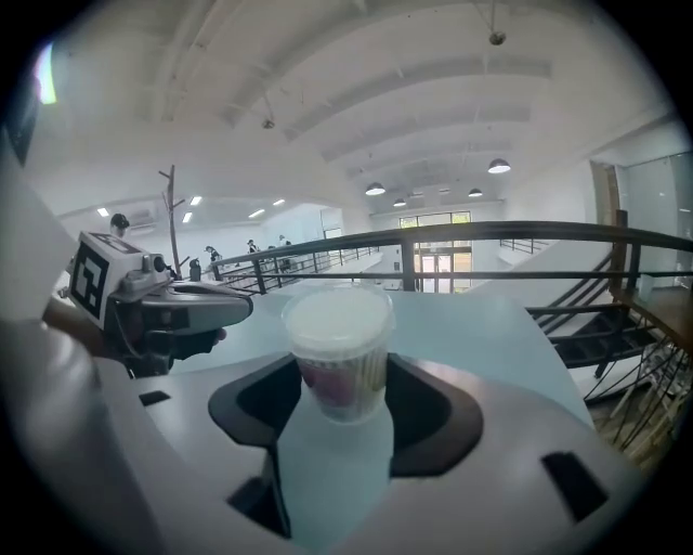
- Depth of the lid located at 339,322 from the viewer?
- approx. 0.07 m
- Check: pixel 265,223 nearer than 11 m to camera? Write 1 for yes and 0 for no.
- 1
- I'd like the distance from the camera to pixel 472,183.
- approx. 4.48 m
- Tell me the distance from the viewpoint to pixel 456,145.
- approx. 3.27 m
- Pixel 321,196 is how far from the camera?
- approx. 4.86 m
